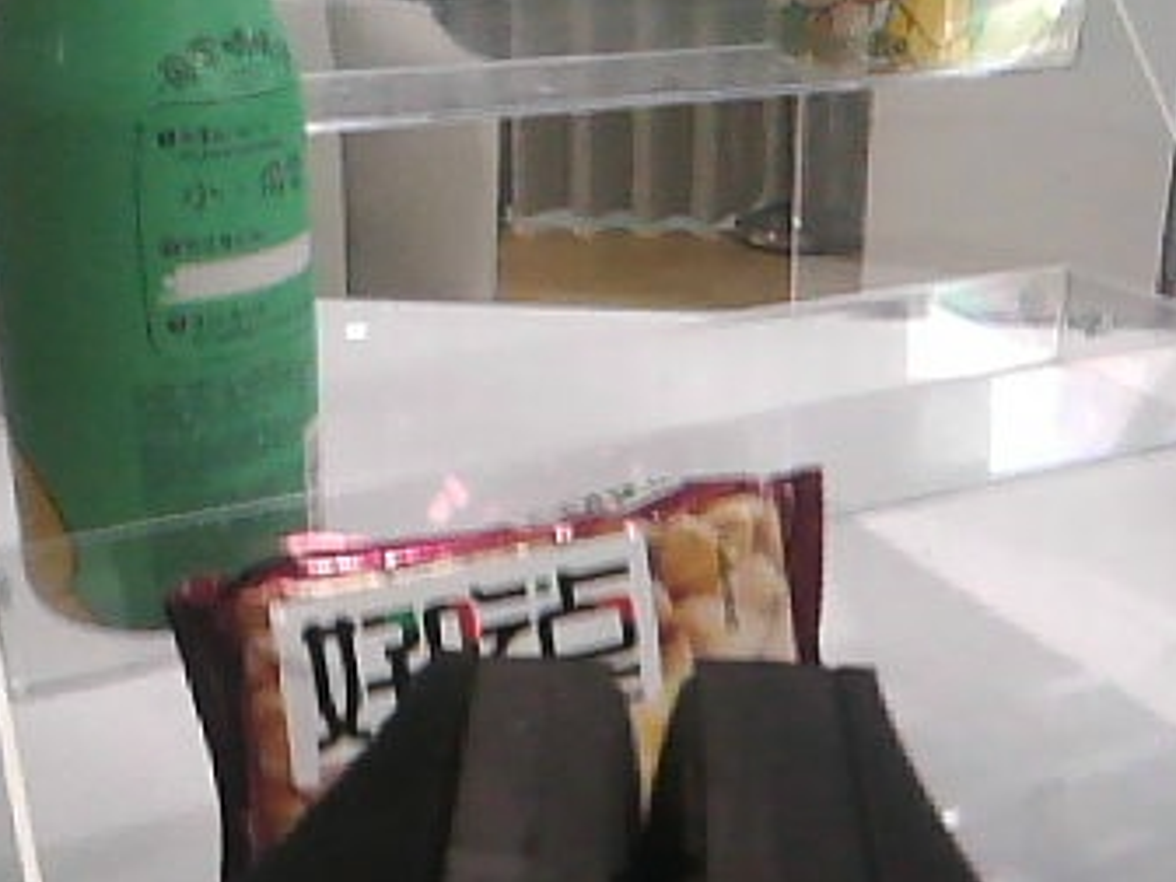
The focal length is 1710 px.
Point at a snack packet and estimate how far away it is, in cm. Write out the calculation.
Pixel: (656, 582)
Opposite edges: (202, 721), (821, 586)
Span in pixels = √((821 - 202)² + (721 - 586)²) = 634 px
Physical span ≈ 13.6 cm
Depth = focal length · physical span / span in pixels = 1710 · 13.6 / 634 = 36.7 cm
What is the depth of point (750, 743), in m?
0.103
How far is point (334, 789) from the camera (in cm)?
9.6
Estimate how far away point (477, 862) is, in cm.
8.9
